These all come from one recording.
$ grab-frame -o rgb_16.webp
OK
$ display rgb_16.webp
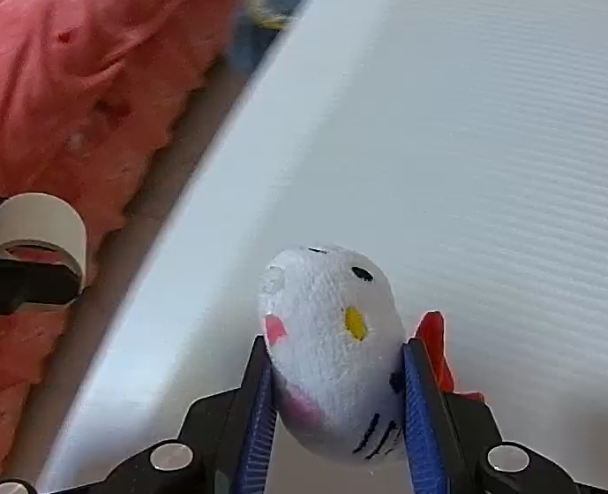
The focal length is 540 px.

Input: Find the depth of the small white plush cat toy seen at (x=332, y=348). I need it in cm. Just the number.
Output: 11.7
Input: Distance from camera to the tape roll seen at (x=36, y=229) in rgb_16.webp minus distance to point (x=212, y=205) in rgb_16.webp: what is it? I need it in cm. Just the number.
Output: -15.2
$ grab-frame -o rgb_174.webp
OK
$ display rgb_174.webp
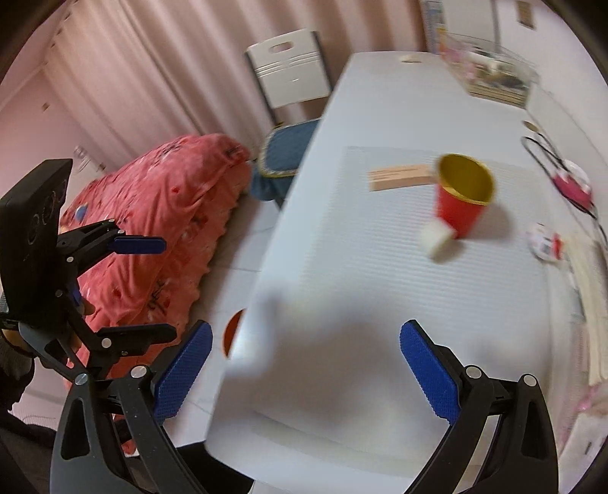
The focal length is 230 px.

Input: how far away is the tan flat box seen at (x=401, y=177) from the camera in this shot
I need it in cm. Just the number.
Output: 28.5
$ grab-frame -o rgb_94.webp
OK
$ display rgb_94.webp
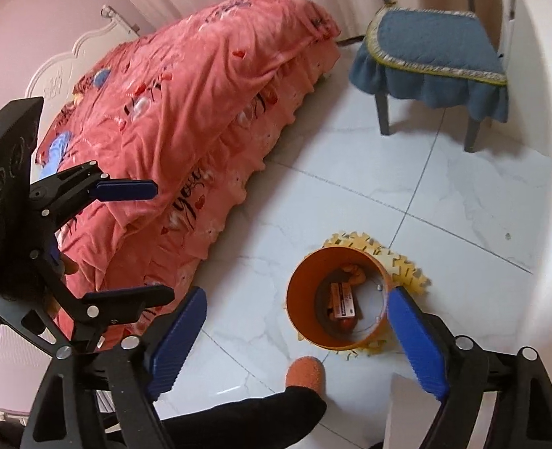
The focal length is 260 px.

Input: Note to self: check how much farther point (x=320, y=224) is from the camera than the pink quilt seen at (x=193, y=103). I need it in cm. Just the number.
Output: 22.5
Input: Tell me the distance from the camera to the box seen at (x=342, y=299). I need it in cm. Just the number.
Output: 68.2
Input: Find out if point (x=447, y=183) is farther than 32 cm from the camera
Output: Yes
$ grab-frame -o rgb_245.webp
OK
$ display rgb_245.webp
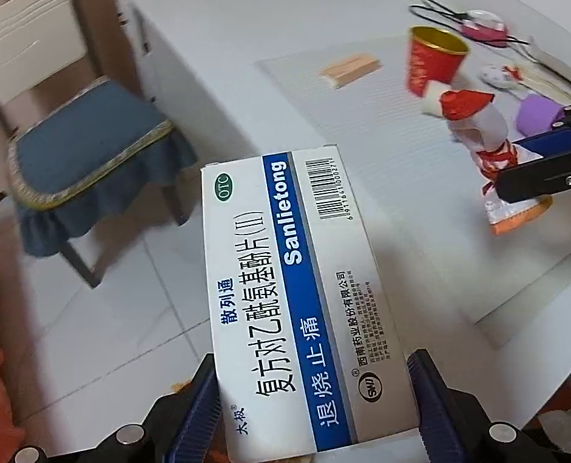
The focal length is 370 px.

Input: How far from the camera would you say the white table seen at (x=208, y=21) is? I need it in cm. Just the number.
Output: 56.6
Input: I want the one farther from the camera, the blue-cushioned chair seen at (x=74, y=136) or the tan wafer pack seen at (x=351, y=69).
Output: blue-cushioned chair
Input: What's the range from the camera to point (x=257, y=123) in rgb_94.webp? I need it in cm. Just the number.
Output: 91.6
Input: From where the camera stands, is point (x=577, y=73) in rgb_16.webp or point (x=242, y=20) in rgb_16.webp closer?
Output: point (x=577, y=73) in rgb_16.webp
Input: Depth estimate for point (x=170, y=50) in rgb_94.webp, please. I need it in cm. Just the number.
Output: 88.7
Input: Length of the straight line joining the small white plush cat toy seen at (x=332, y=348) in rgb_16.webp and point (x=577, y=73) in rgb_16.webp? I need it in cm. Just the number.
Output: 26.7
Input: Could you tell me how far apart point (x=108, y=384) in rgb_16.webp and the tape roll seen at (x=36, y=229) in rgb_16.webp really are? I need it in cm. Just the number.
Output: 14.3
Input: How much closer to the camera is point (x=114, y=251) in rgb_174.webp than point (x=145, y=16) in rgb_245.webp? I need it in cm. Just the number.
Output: 45.1
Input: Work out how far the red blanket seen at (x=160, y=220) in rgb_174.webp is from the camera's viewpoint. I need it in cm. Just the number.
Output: 89.2
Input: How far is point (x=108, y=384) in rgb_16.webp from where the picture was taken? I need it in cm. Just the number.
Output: 29.6
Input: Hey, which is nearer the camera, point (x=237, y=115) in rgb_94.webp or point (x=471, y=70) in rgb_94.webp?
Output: point (x=471, y=70) in rgb_94.webp
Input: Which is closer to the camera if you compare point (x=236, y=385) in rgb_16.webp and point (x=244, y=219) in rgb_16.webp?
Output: point (x=236, y=385) in rgb_16.webp
